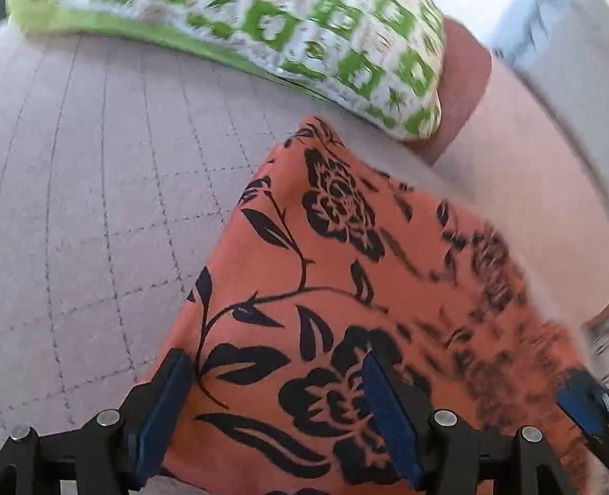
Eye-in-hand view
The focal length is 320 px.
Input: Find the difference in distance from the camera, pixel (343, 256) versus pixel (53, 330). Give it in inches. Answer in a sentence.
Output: With pixel (53, 330) set to zero depth, pixel (343, 256) sits at 2.7 inches.
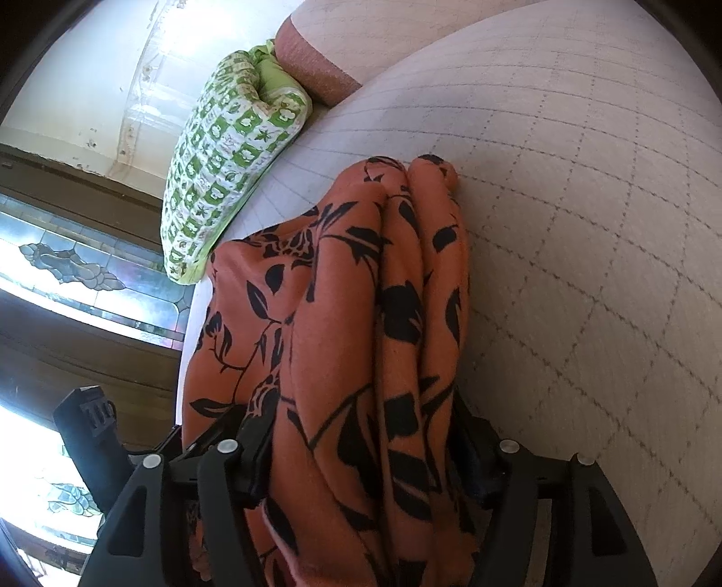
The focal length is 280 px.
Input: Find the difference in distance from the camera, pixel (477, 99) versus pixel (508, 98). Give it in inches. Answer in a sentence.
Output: With pixel (508, 98) set to zero depth, pixel (477, 99) sits at 0.8 inches.
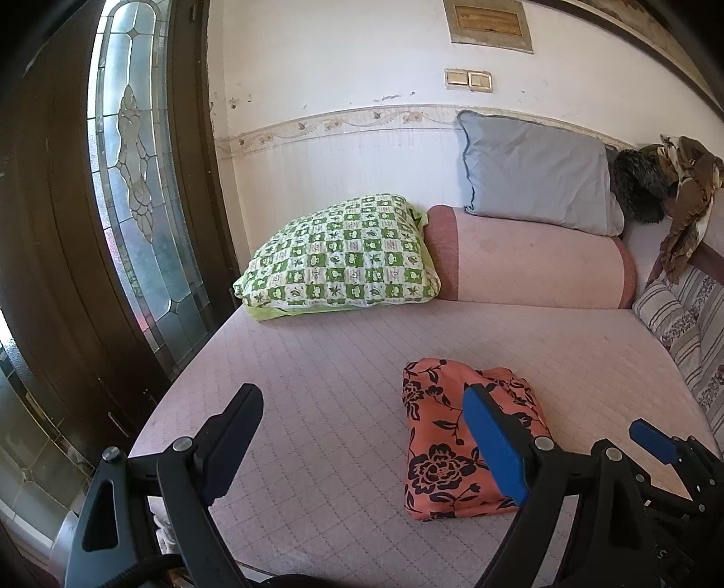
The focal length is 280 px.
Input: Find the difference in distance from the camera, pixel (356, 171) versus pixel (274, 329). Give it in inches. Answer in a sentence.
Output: With pixel (274, 329) set to zero depth, pixel (356, 171) sits at 11.1 inches.
